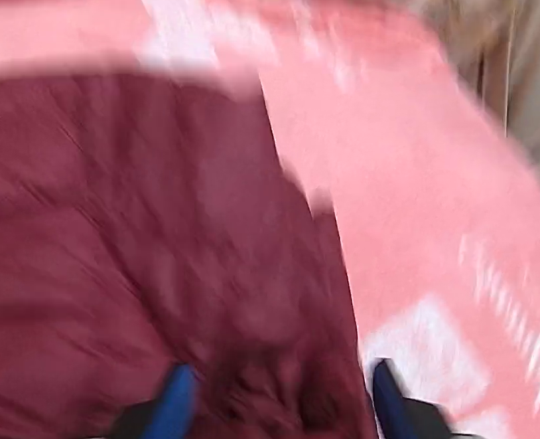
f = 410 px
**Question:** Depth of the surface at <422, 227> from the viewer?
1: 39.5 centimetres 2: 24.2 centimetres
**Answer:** 1

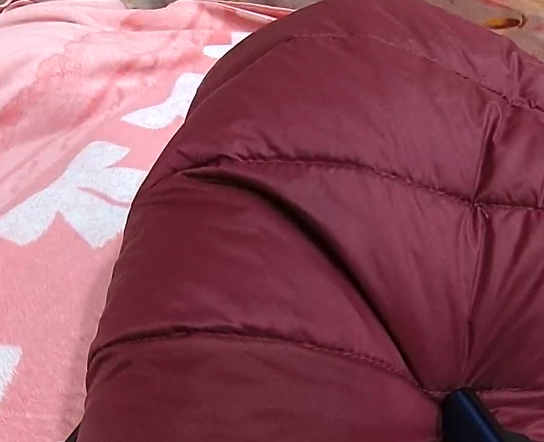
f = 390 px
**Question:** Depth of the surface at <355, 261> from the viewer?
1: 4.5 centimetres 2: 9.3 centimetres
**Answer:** 2

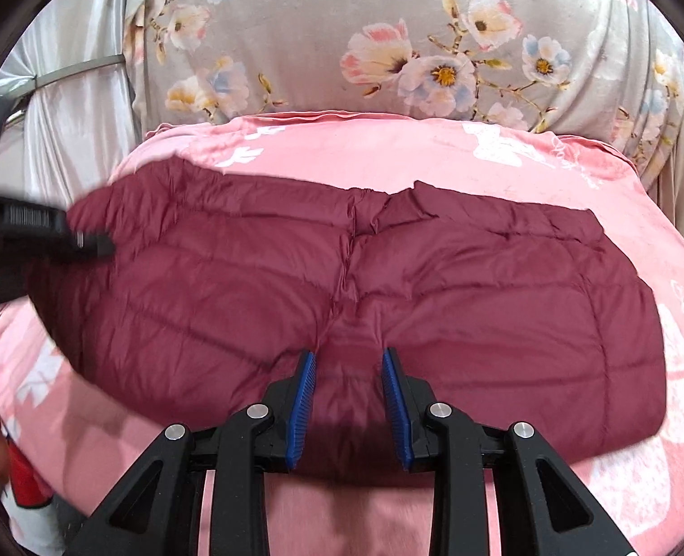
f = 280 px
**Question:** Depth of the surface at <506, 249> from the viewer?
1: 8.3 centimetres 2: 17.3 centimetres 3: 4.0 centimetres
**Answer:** 2

